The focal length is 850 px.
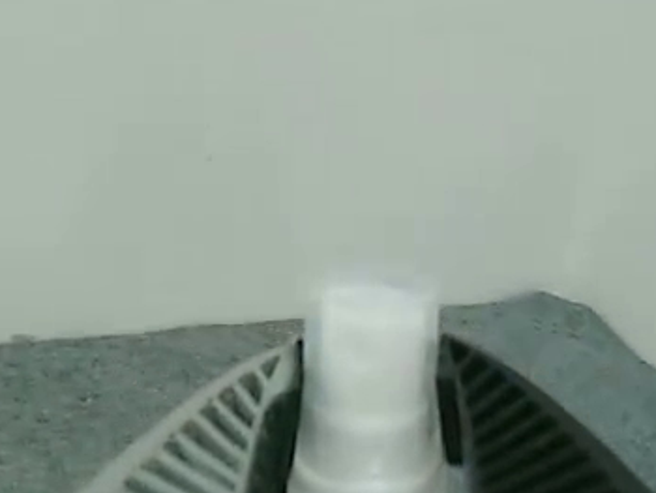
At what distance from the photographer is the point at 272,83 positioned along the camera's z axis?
555 millimetres

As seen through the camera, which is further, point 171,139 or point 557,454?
point 171,139

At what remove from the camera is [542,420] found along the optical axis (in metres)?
0.104

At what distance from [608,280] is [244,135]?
0.372 metres

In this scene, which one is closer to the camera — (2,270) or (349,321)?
(349,321)

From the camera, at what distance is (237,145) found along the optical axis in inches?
22.60

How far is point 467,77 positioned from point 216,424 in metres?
0.548

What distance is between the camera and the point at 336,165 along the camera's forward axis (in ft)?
2.029

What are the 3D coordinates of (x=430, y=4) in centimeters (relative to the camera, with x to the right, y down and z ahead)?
(6.9, -16.5, 57.1)

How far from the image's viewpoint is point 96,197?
1.806 ft

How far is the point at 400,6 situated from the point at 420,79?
0.063m

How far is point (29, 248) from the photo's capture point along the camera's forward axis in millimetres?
542

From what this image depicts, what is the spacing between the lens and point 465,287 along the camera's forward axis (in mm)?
764

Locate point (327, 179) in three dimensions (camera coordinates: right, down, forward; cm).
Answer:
(-0.1, -4.9, 62.2)

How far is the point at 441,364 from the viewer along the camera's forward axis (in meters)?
0.129

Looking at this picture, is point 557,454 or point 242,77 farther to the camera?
point 242,77

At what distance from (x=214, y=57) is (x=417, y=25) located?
0.474 ft

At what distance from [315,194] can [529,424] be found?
52.4 centimetres

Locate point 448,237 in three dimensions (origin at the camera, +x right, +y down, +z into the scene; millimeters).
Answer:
(102, -8, 715)

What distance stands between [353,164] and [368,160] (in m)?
0.012

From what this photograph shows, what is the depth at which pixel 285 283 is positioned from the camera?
0.655 metres
